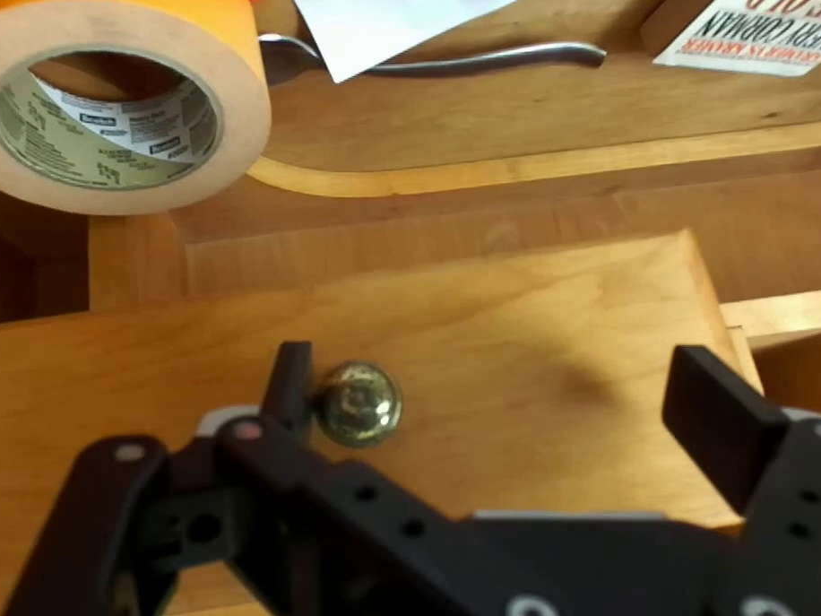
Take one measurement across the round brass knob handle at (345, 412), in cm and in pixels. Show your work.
True span ≈ 2.2 cm
Opposite edges: (321, 430), (391, 380)
Span in pixels = sqrt((391 - 321)^2 + (430 - 380)^2) = 86 px
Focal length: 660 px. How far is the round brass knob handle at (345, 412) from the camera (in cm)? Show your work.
Depth = focal length * true span / span in pixels = 660 * 2.2 / 86 = 16.9 cm
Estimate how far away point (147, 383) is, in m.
0.182
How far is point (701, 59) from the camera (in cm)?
32.7
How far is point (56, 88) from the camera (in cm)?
28.1
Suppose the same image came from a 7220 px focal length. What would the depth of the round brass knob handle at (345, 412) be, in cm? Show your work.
Depth = focal length * true span / span in pixels = 7220 * 2.2 / 86 = 184.7 cm
